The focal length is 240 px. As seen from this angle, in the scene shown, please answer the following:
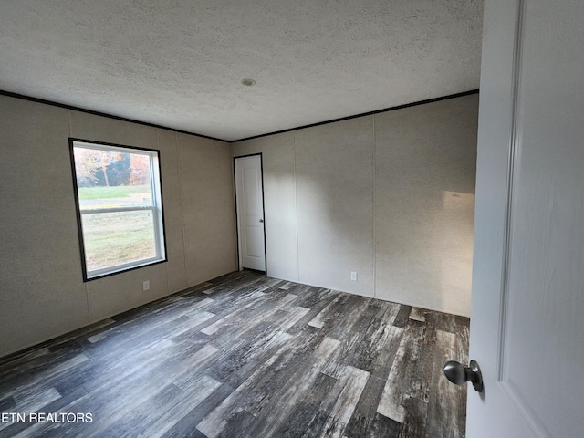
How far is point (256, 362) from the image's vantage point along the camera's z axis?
6.82 ft

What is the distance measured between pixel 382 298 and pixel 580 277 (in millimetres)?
3120

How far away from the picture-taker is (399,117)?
2.88m

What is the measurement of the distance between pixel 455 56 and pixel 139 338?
3.81 m

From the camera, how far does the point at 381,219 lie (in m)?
3.07

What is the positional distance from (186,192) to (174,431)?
2980 mm

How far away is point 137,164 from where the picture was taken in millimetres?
3262

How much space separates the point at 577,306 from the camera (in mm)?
321

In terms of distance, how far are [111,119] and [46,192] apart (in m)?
1.09

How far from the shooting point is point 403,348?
2.22m

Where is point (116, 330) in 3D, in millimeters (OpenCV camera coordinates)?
(-1927, 1226, 2650)

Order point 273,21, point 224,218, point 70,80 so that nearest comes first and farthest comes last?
point 273,21 → point 70,80 → point 224,218

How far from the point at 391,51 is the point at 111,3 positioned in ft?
5.73

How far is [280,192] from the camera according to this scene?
3.95 metres

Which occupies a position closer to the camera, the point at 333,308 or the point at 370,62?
the point at 370,62

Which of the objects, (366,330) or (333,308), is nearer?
(366,330)

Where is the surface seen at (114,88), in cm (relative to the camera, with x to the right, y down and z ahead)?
(-163, -120, 222)

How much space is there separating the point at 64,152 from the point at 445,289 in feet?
14.7

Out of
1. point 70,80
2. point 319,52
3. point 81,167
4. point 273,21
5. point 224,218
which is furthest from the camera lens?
point 224,218

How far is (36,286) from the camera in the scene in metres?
2.42

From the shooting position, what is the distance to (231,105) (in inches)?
105

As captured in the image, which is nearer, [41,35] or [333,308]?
[41,35]

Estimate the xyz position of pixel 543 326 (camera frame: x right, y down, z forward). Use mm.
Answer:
(410, 175, 394)
